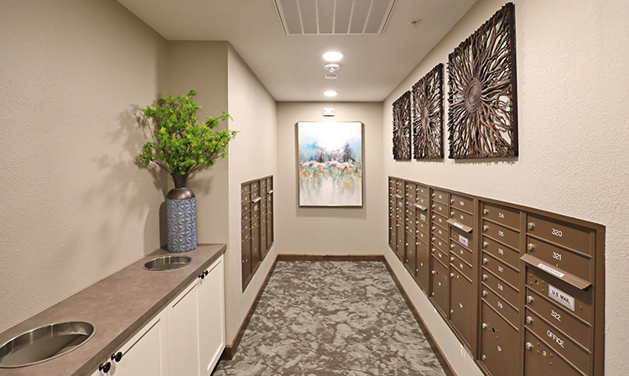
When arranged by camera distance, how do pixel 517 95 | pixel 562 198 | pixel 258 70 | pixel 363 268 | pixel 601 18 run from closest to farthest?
1. pixel 601 18
2. pixel 562 198
3. pixel 517 95
4. pixel 258 70
5. pixel 363 268

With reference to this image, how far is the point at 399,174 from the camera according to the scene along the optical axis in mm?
3805

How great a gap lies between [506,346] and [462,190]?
87 centimetres

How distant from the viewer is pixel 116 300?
4.83 ft

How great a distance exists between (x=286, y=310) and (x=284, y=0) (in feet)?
8.97

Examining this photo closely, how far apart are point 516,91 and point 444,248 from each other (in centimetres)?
129

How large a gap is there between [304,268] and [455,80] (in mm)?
3292

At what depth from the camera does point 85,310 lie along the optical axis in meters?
1.37

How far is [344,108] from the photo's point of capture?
4.83 m

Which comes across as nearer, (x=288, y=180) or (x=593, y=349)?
(x=593, y=349)

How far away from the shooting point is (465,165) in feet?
6.52

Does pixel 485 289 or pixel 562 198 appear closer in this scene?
pixel 562 198

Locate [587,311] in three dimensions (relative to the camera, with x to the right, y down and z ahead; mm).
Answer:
(867, 393, 1052)

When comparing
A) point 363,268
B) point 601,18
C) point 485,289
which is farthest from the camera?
point 363,268

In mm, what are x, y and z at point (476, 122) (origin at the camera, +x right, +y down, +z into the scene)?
(856, -343, 1747)

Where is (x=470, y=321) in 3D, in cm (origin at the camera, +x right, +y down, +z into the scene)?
(91, 78, 195)

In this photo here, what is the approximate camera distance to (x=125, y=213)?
1941 mm

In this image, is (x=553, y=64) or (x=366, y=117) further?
(x=366, y=117)

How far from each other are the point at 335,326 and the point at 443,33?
8.24 ft

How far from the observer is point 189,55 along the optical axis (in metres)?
2.39

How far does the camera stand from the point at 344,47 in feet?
8.32

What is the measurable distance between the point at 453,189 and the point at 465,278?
0.57 m

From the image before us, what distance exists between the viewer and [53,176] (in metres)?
1.44
